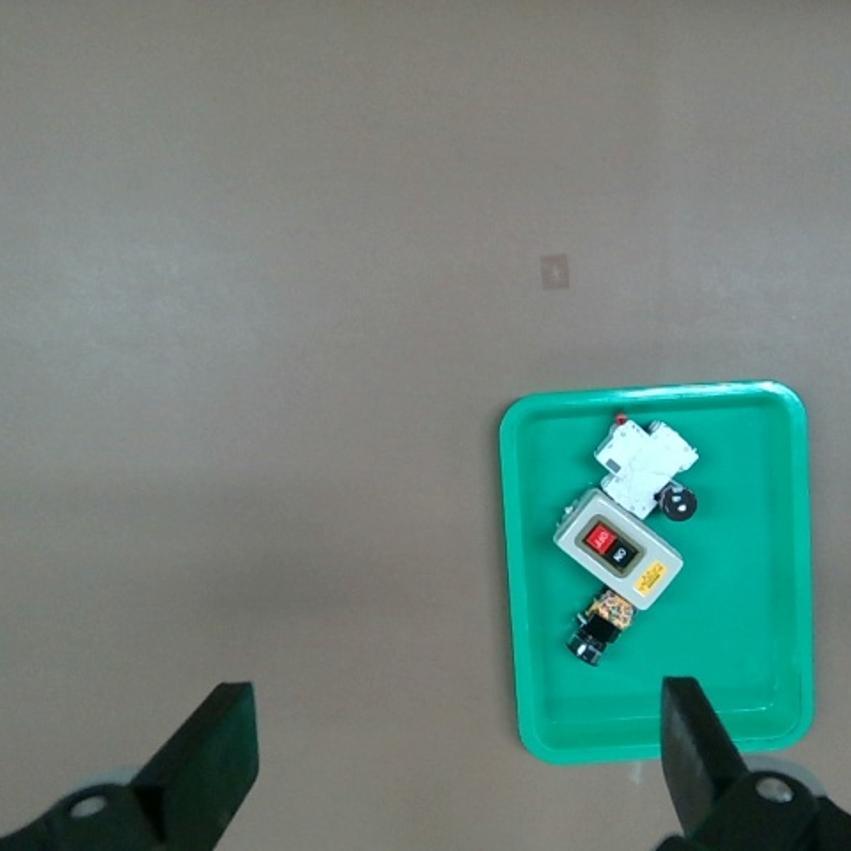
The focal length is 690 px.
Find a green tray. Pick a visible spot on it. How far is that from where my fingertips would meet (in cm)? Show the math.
Where the fingertips would meet: pixel (462, 692), depth ≈ 16.4 cm
Green tray: pixel (731, 624), depth ≈ 62.6 cm
Ahead = object depth - fingertip depth = 62.6 - 16.4 = 46.2 cm
Right of the fingertips ≈ 21.7 cm
Down from the fingertips ≈ 11.3 cm
Straight-line distance = √(ahead² + right² + down²) = √(46.2² + 21.7² + 11.3²) = 52.3 cm
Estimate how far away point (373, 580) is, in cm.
62.3
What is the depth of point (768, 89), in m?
0.585
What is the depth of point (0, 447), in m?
0.613
